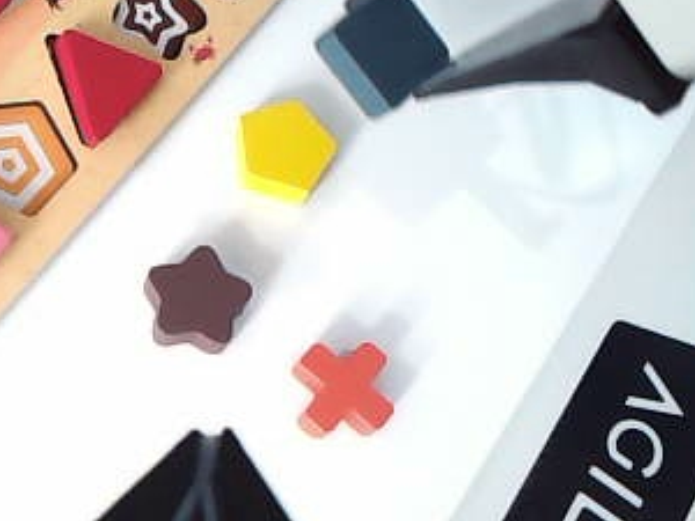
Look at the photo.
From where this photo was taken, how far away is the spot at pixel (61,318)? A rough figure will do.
Estimated at 15 in.
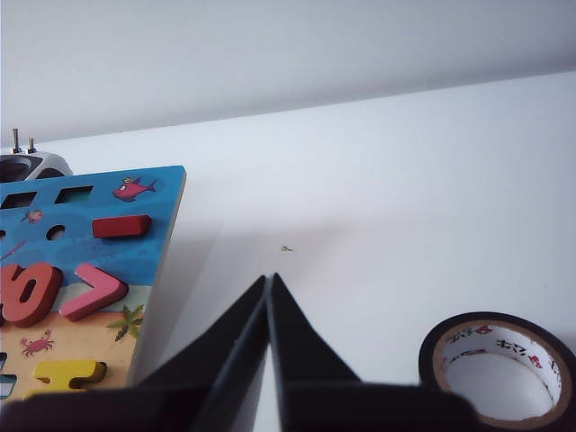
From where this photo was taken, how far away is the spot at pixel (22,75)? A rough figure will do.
Estimated at 21 in.
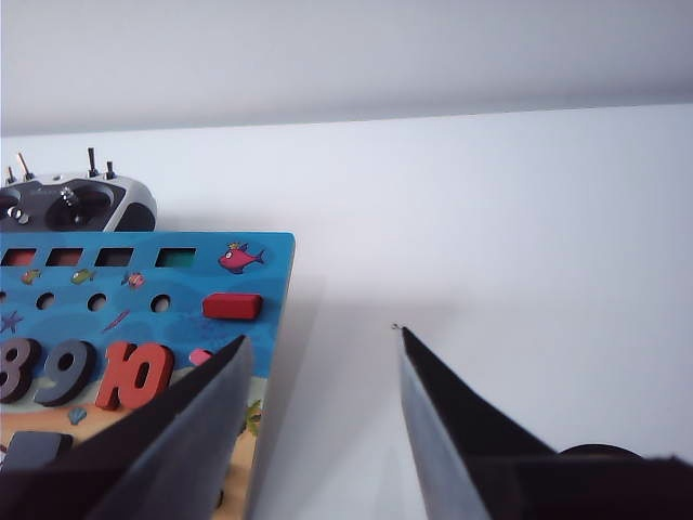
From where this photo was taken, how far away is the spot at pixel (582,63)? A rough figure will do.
Estimated at 19 in.
